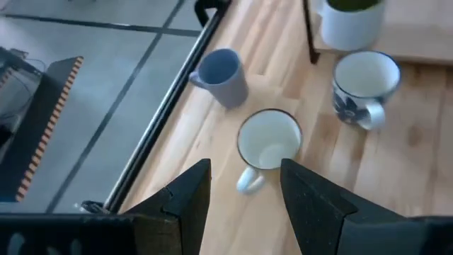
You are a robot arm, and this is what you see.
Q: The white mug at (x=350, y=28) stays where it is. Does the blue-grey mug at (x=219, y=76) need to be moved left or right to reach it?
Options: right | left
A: right
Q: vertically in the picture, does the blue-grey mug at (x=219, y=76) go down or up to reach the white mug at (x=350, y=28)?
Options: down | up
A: up
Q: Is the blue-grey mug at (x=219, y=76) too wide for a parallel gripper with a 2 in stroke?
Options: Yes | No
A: Yes
